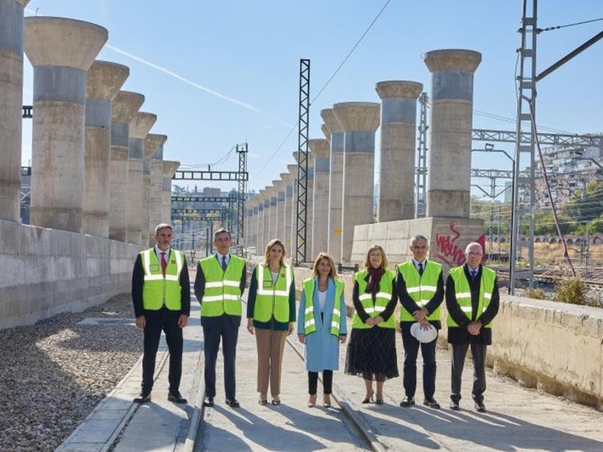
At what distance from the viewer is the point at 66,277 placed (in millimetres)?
23505

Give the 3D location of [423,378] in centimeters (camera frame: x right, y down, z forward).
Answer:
(130, 162, 1030)

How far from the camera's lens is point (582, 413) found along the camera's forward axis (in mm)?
9920

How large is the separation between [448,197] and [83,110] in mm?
11362

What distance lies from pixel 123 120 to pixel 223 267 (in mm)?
35601

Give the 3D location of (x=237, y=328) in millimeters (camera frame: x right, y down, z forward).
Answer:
(-686, 1100, 10338)

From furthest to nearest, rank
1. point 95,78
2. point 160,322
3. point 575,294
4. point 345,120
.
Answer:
point 345,120
point 95,78
point 575,294
point 160,322

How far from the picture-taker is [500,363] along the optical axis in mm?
13131

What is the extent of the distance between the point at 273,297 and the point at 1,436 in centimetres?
320

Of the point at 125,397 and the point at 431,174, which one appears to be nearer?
the point at 125,397

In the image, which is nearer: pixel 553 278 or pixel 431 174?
pixel 431 174

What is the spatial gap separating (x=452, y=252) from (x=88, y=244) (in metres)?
10.4

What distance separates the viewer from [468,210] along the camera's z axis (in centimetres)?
2886

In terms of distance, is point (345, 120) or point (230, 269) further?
point (345, 120)

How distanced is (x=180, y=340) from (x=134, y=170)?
41.1 m

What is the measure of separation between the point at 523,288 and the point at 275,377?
24.0 metres

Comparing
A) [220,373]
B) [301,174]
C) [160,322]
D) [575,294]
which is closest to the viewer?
[160,322]

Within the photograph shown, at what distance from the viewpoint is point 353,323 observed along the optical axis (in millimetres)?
10389

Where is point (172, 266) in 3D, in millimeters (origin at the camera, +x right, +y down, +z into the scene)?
(-1353, 429, 10161)

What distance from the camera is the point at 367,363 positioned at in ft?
33.3

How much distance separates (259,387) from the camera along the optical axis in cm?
1031

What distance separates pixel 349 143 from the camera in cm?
4340

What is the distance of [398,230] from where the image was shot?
31.1m
